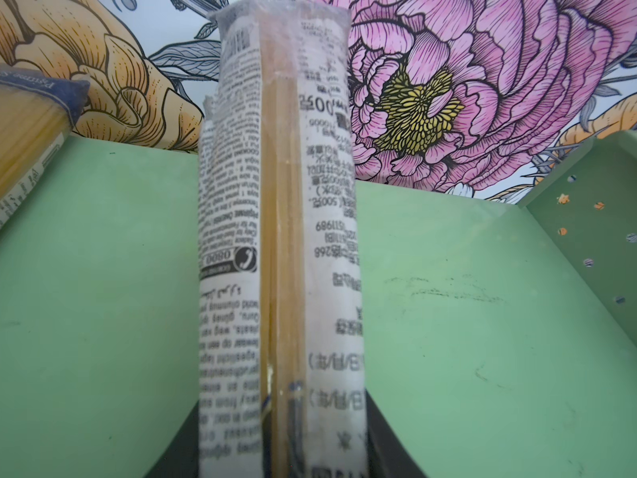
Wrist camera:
### In this picture, how far from the camera is the shelf at pixel (450, 331)? Roughly is fine.
17 cm

### Which is farther away in this picture, point (77, 351) or point (143, 294)?
point (143, 294)

### Quick one: point (488, 378) or point (19, 248), which is farther out from the camera?
point (488, 378)

### Find the real distance, not the image one, between point (491, 428) and the shelf at pixel (450, 331). Roughly is fine.
4 cm

### Can you tell if point (86, 390) is closer to the camera than point (491, 428)? Reply YES or NO.
YES

### Distance of point (0, 181) from camera < 5.8 cm? Reply YES or NO.
NO

